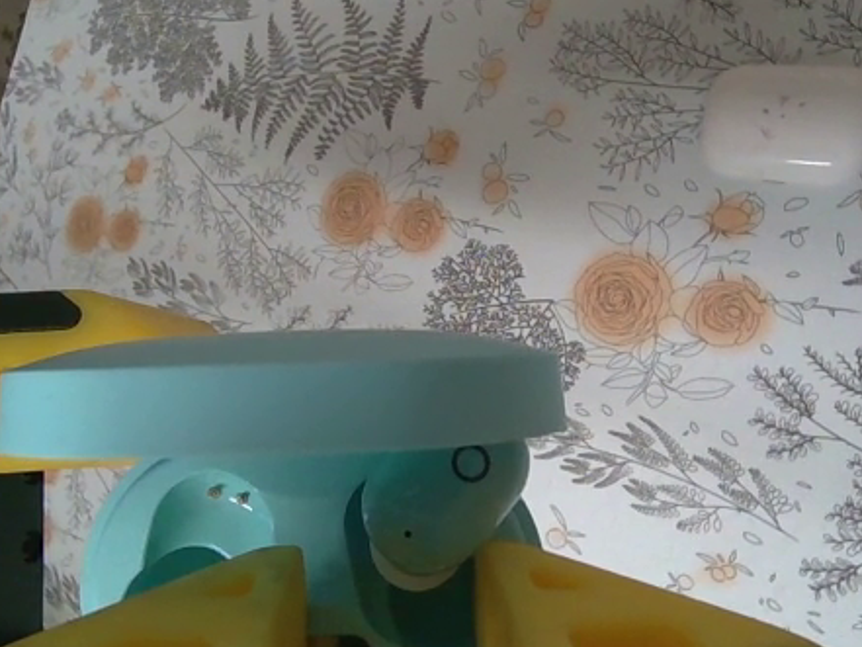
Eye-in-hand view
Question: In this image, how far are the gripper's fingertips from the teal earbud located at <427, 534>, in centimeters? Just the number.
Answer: 1.0

